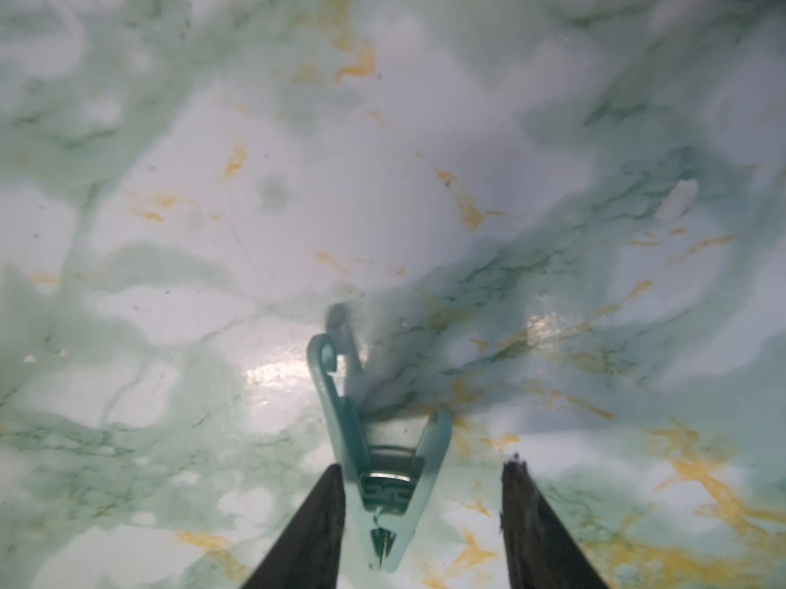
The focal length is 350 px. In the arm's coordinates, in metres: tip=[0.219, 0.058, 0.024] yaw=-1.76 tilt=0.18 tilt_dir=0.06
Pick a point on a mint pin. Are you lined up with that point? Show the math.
Mint pin: pixel (381, 499)
Going straight down, the gripper lands at: (417, 441)
Gap right in the image ~ -0.011 m
Gap up in the image ~ -0.017 m
Image right, in the arm's axes = (cos(yaw), sin(yaw)) = (cos(-1.76), sin(-1.76)) = (-0.188, -0.982)
Image up, in the arm's axes = (-sin(yaw), cos(yaw)) = (0.982, -0.188)
Move = gap right * image right + gap up * image up = -0.011 * (-0.188, -0.982) + (-0.017) * (0.982, -0.188) = (-0.015, 0.014) m
Goal = tip + move = (0.219, 0.058) + (-0.015, 0.014) = (0.204, 0.072) m
Length of the move = sqrt((-0.015)**2 + 0.014**2) = 0.021 m
Lined up (within 0.02 m)? 0.021 >= 0.02, so no
